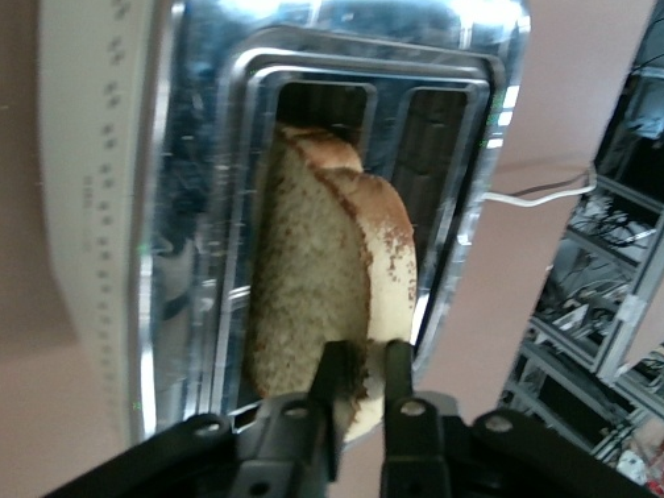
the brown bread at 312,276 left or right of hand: Left
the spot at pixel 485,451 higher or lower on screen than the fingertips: Lower
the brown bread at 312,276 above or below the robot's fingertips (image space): Above
